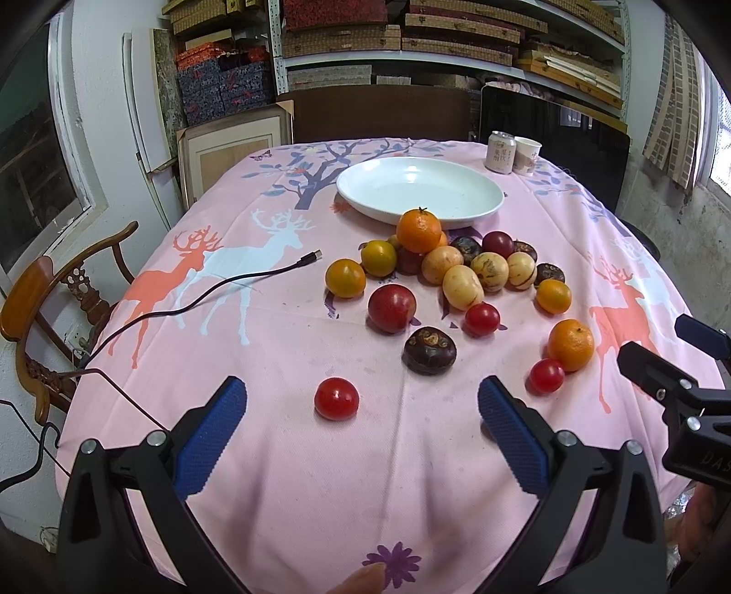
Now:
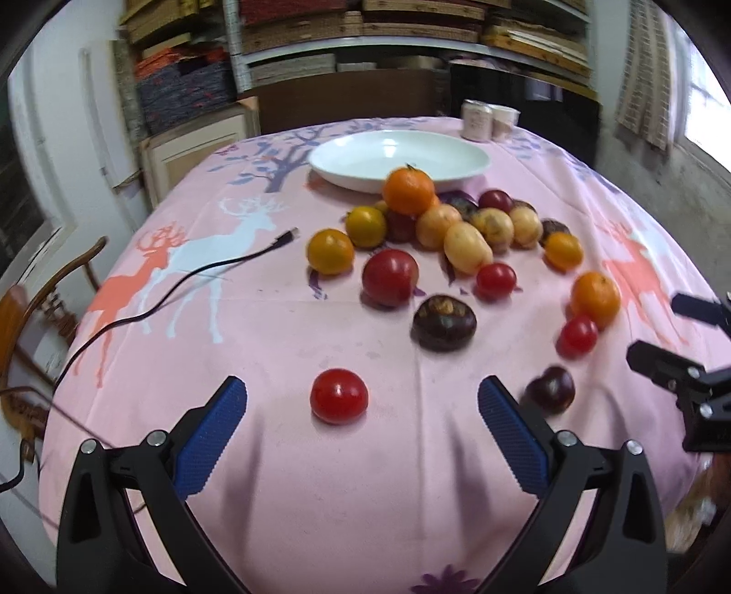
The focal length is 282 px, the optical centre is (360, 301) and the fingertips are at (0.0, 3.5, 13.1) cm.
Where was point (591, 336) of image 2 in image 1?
[558, 379]
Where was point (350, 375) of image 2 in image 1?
[347, 384]
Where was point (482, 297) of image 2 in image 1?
[468, 332]
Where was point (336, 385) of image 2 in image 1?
[335, 390]
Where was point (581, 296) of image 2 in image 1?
[556, 341]
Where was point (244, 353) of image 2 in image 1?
[266, 356]
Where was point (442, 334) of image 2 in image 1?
[425, 361]
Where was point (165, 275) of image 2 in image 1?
[200, 277]
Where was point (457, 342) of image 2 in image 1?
[436, 369]
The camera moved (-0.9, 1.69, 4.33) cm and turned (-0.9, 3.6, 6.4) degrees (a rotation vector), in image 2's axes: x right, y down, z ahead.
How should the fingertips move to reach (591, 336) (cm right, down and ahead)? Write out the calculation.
Match in image 1: (558, 379)
Lens distortion: too large to triangulate
Depth by eye ≈ 14.5 cm
Right of the camera ≈ 16.0 cm
Down from the camera ≈ 2.5 cm
Offset = (right, down, depth) - fingertips = (16.0, 2.5, 14.5) - (0.0, 3.5, 13.1) = (16.0, -1.0, 1.4) cm
Between the fingers? no
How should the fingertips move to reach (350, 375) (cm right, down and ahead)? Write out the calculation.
Match in image 1: (347, 384)
Lens distortion: too large to triangulate
Depth by eye ≈ 14.5 cm
Right of the camera = (x - centre x) · depth / focal length = (350 - 360) · 14.5 / 282 = -0.5 cm
Down from the camera = (y - centre y) · depth / focal length = (375 - 301) · 14.5 / 282 = 3.8 cm
Offset = (right, down, depth) - fingertips = (-0.5, 3.8, 14.5) - (0.0, 3.5, 13.1) = (-0.5, 0.3, 1.4) cm
Between the fingers? maybe
